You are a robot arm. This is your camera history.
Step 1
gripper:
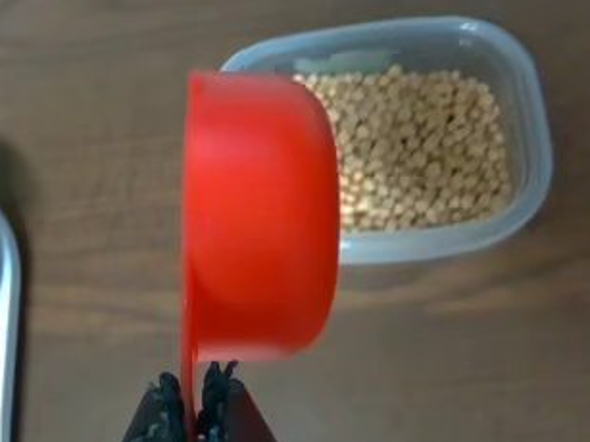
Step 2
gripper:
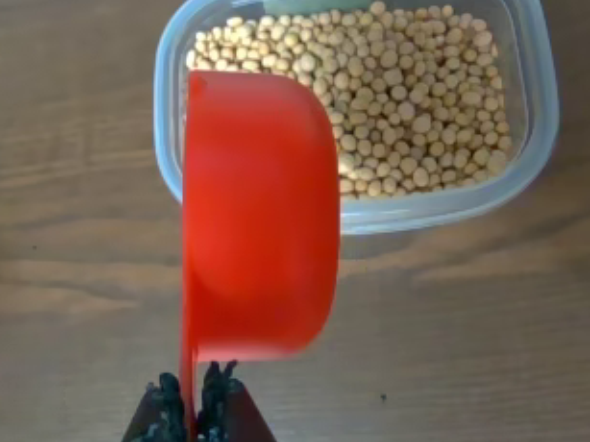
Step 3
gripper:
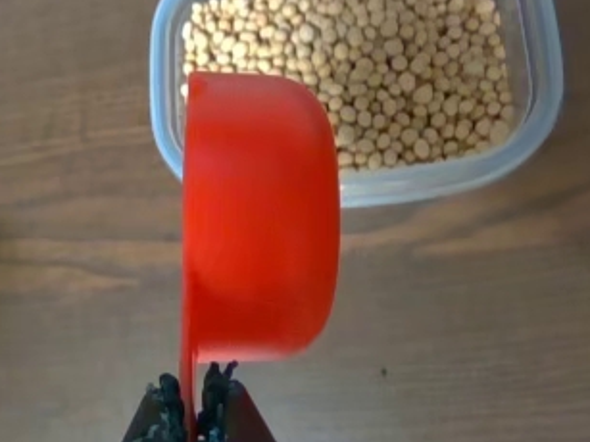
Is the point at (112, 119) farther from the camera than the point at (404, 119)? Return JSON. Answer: {"estimate": true}
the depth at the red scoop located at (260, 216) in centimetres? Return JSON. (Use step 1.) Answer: {"estimate_cm": 9.3}
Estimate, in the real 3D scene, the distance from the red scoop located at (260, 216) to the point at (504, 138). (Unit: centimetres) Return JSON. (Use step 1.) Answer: {"estimate_cm": 26.2}
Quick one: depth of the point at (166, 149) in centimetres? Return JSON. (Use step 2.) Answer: {"estimate_cm": 26.9}
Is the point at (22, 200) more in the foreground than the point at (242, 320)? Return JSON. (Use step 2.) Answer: {"estimate": false}
